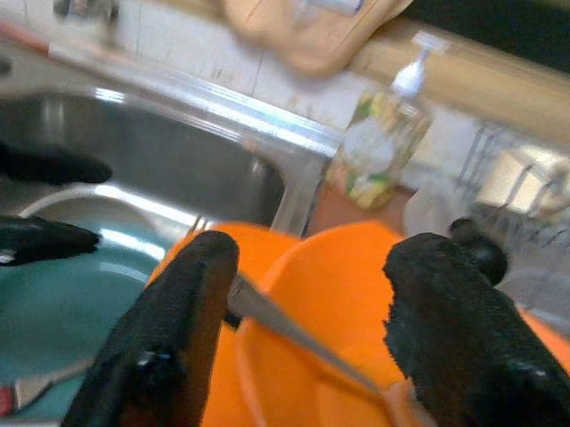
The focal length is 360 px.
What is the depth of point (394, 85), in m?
0.385
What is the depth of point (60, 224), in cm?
17.4
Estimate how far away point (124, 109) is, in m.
0.486
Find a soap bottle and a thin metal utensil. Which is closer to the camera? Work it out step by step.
Soap bottle: pixel (390, 122), depth: about 37.8 cm
Thin metal utensil: pixel (252, 302), depth: about 15.7 cm
Depths: 15.7 < 37.8
Closer to the camera: thin metal utensil
